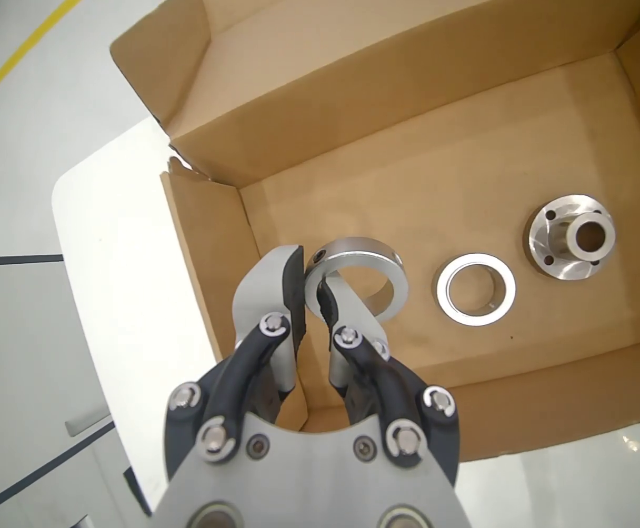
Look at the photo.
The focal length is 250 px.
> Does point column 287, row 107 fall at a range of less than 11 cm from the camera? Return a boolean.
False
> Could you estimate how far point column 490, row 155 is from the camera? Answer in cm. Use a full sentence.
The camera sees point column 490, row 155 at a depth of 17.6 cm.
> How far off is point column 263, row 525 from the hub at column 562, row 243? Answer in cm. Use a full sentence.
The hub at column 562, row 243 and point column 263, row 525 are 20.6 cm apart.
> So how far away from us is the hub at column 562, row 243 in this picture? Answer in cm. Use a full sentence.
Along the camera's viewing axis, the hub at column 562, row 243 is 15.3 cm out.
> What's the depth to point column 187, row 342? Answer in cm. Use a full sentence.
The camera's distance to point column 187, row 342 comes out to 24.0 cm.
